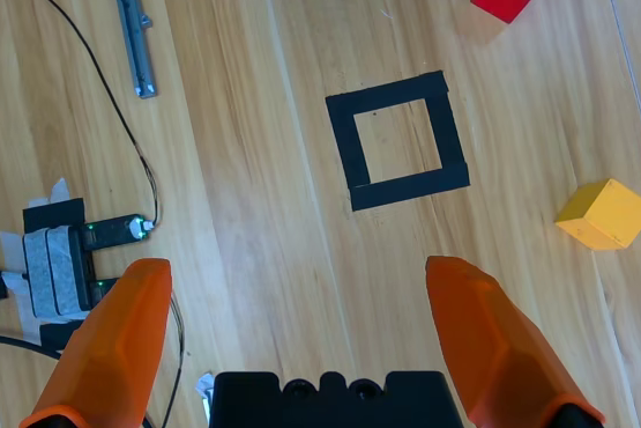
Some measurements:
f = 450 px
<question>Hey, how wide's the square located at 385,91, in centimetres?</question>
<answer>It measures about 10.1 cm.</answer>
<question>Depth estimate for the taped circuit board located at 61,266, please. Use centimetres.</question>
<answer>37.6 cm.</answer>
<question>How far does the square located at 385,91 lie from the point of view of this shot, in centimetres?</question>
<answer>Depth: 38.9 cm.</answer>
